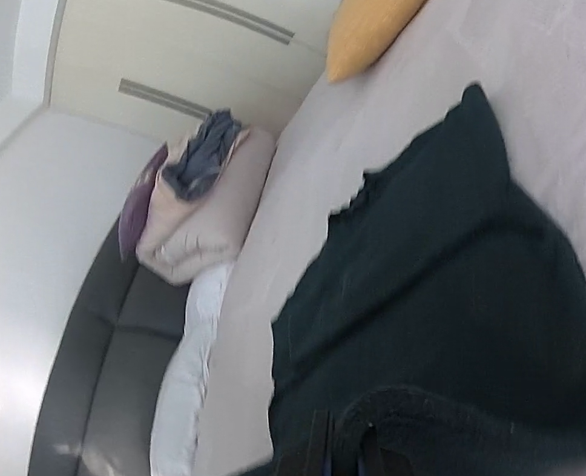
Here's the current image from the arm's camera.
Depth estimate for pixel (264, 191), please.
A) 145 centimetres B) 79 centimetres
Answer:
A) 145 centimetres
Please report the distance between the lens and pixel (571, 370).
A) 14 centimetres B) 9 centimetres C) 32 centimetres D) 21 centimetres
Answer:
A) 14 centimetres
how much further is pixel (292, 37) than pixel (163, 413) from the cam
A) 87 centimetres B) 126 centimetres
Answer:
A) 87 centimetres
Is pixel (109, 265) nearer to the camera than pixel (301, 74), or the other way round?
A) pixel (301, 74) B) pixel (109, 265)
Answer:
B) pixel (109, 265)
